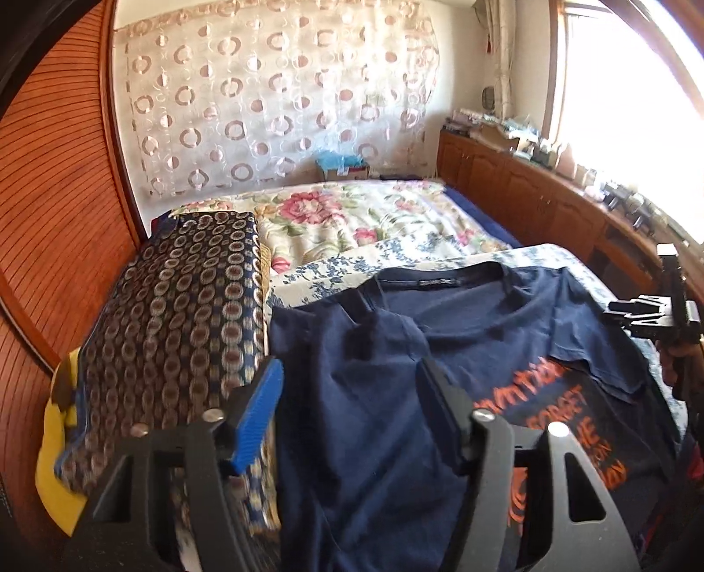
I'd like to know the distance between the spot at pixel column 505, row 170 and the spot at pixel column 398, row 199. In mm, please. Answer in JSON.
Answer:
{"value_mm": 860}
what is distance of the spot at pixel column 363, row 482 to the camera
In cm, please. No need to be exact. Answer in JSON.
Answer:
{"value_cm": 16}
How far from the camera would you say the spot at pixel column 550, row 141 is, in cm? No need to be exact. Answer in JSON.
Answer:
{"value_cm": 128}
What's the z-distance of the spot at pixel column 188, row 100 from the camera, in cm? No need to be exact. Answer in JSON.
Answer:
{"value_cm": 119}
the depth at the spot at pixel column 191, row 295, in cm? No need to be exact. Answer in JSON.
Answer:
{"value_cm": 20}
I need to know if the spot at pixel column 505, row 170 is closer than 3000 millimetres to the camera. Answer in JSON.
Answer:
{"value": true}
